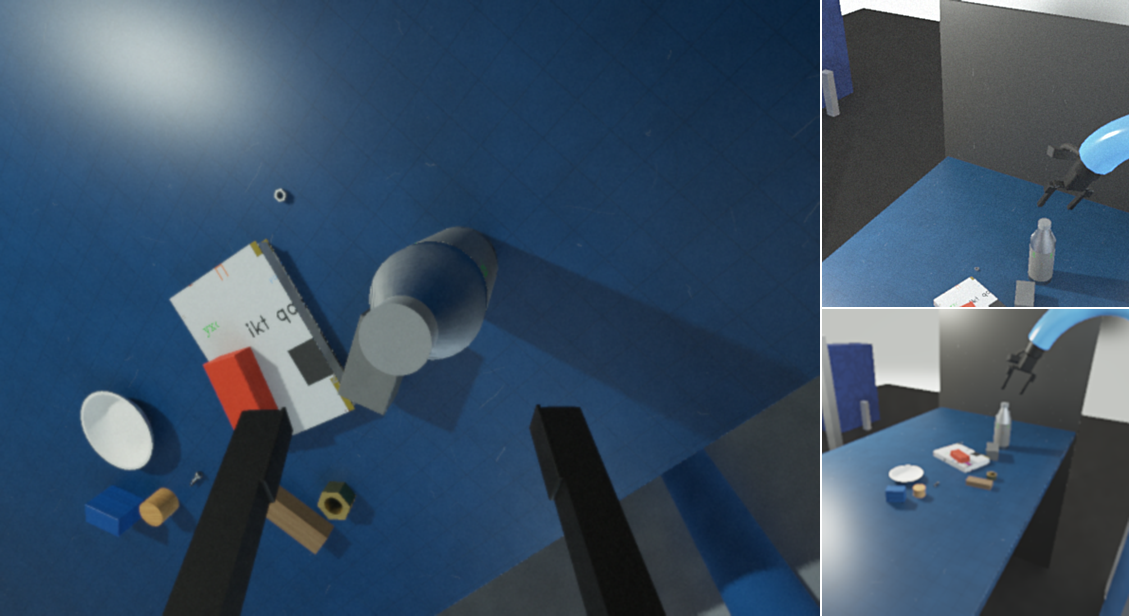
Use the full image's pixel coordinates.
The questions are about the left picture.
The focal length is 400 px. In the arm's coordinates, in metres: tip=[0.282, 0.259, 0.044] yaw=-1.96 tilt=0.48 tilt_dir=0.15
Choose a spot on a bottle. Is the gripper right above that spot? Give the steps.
Bottle: pixel (439, 287)
Where the gripper would land: (454, 328)
Offset right in the picture ≈ -0.006 m
Offset up in the picture ≈ 0.018 m
Picture right, in the arm's axes = (cos(yaw), sin(yaw)) = (cos(-1.96), sin(-1.96)) = (-0.379, -0.925)
Picture up, in the arm's axes = (-sin(yaw), cos(yaw)) = (0.925, -0.379)
Move = offset right × picture right + offset up × picture up = -0.006 × (-0.379, -0.925) + 0.018 × (0.925, -0.379) = (0.019, -0.001) m
Goal = tip + move = (0.282, 0.259) + (0.019, -0.001) = (0.301, 0.258) m
Length of the move = √(0.019² + (-0.001)²) = 0.019 m
Lined up (within 0.02 m)? 0.019 < 0.02, so yes
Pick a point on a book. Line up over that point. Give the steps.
Book: pixel (270, 329)
Where the gripper would land: (454, 328)
Offset right in the picture ≈ -0.190 m
Offset up in the picture ≈ -0.058 m
Picture right, in the arm's axes = (cos(yaw), sin(yaw)) = (cos(-1.96), sin(-1.96)) = (-0.379, -0.925)
Picture up, in the arm's axes = (-sin(yaw), cos(yaw)) = (0.925, -0.379)
Move = offset right × picture right + offset up × picture up = -0.190 × (-0.379, -0.925) + (-0.058) × (0.925, -0.379) = (0.018, 0.198) m
Goal = tip + move = (0.282, 0.259) + (0.018, 0.198) = (0.300, 0.457) m
Length of the move = √(0.018² + 0.198²) = 0.199 m
Lined up before the move (within 0.02 m)? 0.199 ≥ 0.02, so no
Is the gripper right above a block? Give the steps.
Block: pixel (367, 380)
Where the gripper would land: (454, 328)
Offset right in the picture ≈ -0.089 m
Offset up in the picture ≈ -0.089 m
Picture right, in the arm's axes = (cos(yaw), sin(yaw)) = (cos(-1.96), sin(-1.96)) = (-0.379, -0.925)
Picture up, in the arm's axes = (-sin(yaw), cos(yaw)) = (0.925, -0.379)
Move = offset right × picture right + offset up × picture up = -0.089 × (-0.379, -0.925) + (-0.089) × (0.925, -0.379) = (-0.049, 0.116) m
Goal = tip + move = (0.282, 0.259) + (-0.049, 0.116) = (0.233, 0.375) m
Length of the move = √((-0.049)² + 0.116²) = 0.126 m
Lined up (within 0.02 m)? 0.126 ≥ 0.02, so no
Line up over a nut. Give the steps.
Nut: pixel (284, 195)
Where the gripper would land: (454, 328)
Offset right in the picture ≈ -0.170 m
Offset up in the picture ≈ 0.060 m
Picture right, in the arm's axes = (cos(yaw), sin(yaw)) = (cos(-1.96), sin(-1.96)) = (-0.379, -0.925)
Picture up, in the arm's axes = (-sin(yaw), cos(yaw)) = (0.925, -0.379)
Move = offset right × picture right + offset up × picture up = -0.170 × (-0.379, -0.925) + 0.060 × (0.925, -0.379) = (0.120, 0.135) m
Goal = tip + move = (0.282, 0.259) + (0.120, 0.135) = (0.402, 0.394) m
Length of the move = √(0.120² + 0.135²) = 0.181 m
Lined up before the move (within 0.02 m)? 0.181 ≥ 0.02, so no
